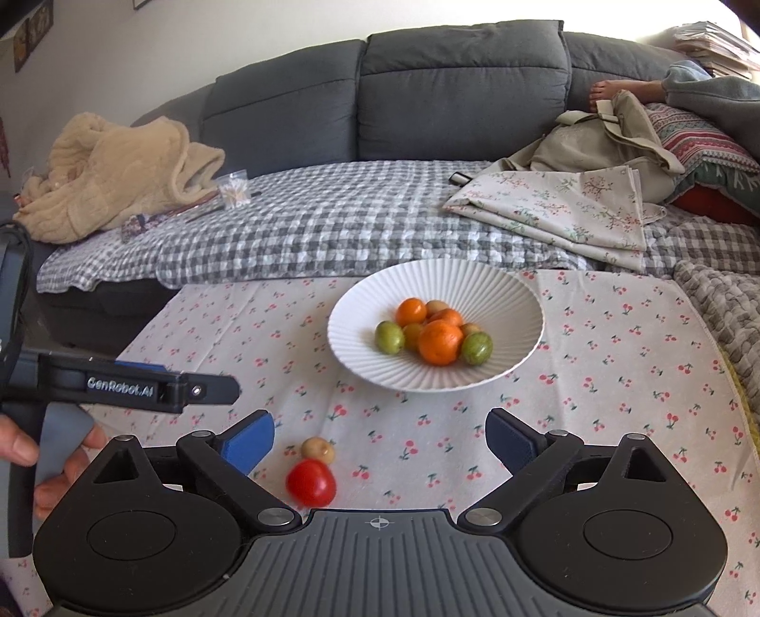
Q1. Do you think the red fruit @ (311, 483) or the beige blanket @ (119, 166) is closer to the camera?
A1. The red fruit, it seems.

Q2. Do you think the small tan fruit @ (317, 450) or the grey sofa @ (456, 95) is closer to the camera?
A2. The small tan fruit, it seems.

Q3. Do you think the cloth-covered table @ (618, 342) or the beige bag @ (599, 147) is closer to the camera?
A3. The cloth-covered table, it seems.

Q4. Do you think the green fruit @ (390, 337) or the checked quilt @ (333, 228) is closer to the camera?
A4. The green fruit, it seems.

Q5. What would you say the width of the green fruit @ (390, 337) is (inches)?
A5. About 1.1 inches across.

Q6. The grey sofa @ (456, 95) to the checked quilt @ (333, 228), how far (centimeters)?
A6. ~55.9 centimeters

